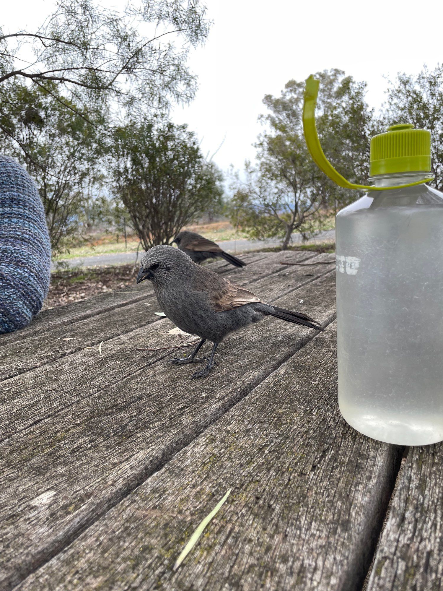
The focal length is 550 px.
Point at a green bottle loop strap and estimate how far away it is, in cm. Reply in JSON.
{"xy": [317, 147], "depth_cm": 42.4}
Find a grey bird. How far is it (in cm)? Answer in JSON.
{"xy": [205, 301], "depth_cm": 57.4}
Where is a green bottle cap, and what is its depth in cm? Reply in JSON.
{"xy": [400, 150], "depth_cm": 43.1}
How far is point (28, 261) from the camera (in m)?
0.679
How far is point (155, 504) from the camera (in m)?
0.421
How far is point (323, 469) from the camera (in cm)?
43.6
